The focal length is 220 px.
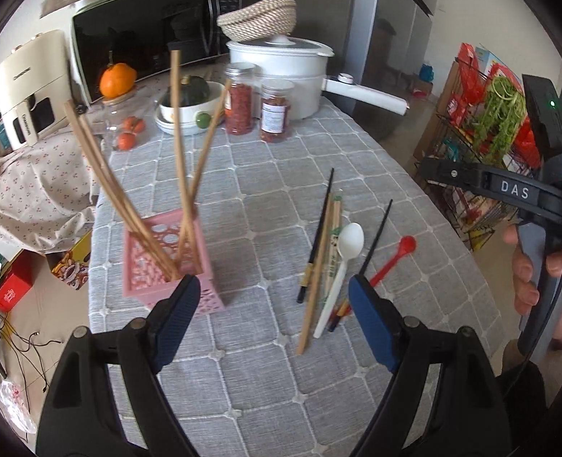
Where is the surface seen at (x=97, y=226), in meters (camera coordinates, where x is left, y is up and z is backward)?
(0.299, 0.000, -0.271)

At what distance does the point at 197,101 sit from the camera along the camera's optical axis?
1.227 ft

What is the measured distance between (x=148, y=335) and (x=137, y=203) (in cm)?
31.1

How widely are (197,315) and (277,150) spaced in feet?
1.038

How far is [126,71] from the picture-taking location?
10.37 inches

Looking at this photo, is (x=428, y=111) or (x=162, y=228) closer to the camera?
(x=162, y=228)

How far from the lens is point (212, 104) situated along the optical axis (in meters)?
0.370

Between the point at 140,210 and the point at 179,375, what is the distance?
9.67 inches

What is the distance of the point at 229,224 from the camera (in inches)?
11.81

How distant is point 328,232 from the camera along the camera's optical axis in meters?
0.301

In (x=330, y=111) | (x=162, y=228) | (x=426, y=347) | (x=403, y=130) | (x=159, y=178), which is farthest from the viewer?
(x=403, y=130)

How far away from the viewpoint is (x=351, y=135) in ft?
1.501

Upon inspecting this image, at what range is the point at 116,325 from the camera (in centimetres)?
19.8

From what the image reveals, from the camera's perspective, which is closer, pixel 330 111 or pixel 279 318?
pixel 279 318

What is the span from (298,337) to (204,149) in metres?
0.208

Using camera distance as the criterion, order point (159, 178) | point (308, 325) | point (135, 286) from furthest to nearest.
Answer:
point (159, 178)
point (308, 325)
point (135, 286)

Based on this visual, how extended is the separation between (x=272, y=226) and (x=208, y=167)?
0.164 meters

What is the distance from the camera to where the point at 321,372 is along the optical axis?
0.198 meters

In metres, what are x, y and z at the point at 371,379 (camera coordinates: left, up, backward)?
(-0.103, -0.170, -0.191)

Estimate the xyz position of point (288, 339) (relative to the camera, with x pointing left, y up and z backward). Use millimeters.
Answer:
(-9, -120, -219)

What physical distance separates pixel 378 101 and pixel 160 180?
484 millimetres

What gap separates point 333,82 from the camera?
0.409 metres
